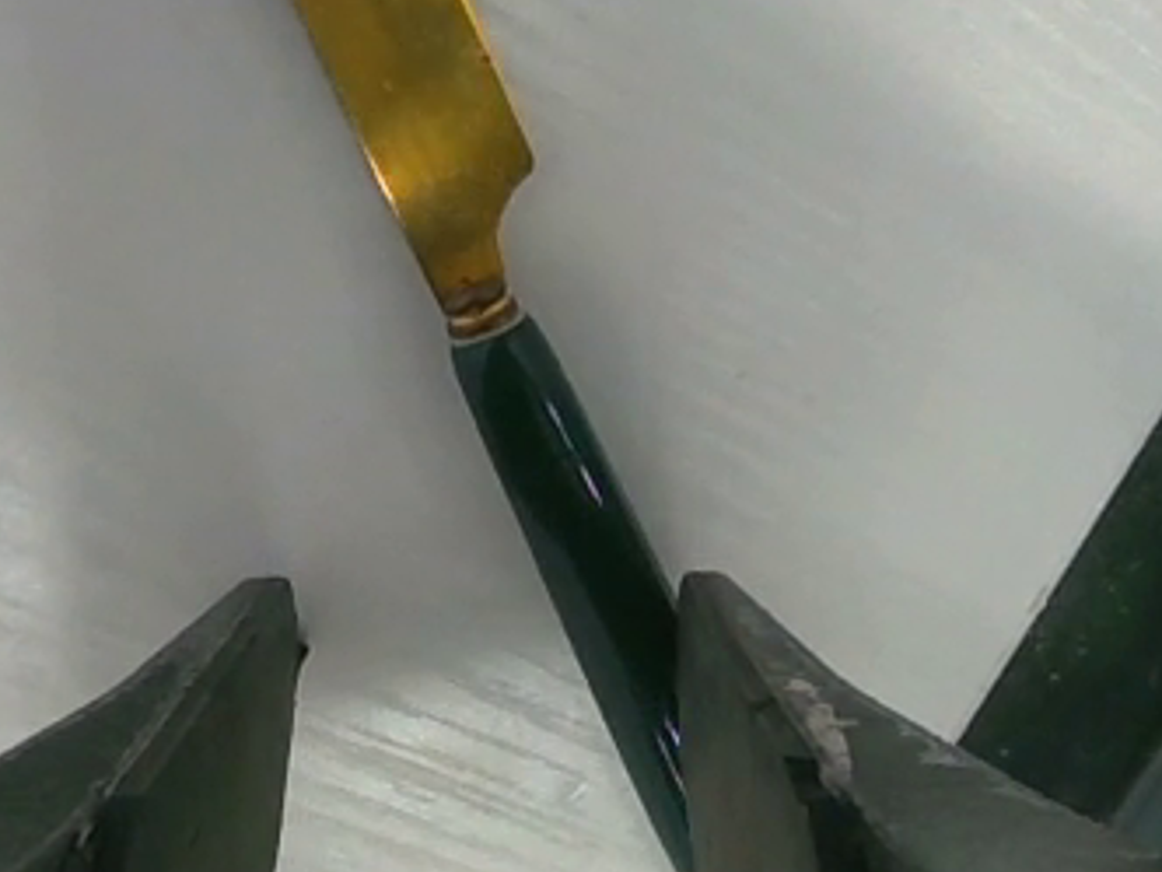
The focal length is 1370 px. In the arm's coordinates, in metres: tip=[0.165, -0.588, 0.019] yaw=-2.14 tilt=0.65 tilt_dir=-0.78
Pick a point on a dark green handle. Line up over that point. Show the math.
Dark green handle: pixel (596, 565)
Going straight down, the gripper lands at: (472, 592)
Gap right in the picture ≈ 0.013 m
Gap up in the picture ≈ 0.004 m
Picture right, in the arm's axes = (cos(yaw), sin(yaw)) = (cos(-2.14), sin(-2.14)) = (-0.539, -0.842)
Picture up, in the arm's axes = (-sin(yaw), cos(yaw)) = (0.842, -0.539)
Move = gap right · picture right + gap up · picture up = 0.013 · (-0.539, -0.842) + 0.004 · (0.842, -0.539) = (-0.004, -0.013) m
New position = tip + move = (0.165, -0.588) + (-0.004, -0.013) = (0.161, -0.601) m
Length of the move = √((-0.004)² + (-0.013)²) = 0.014 m
Lined up already (within 0.02 m)? 0.014 < 0.02, so yes
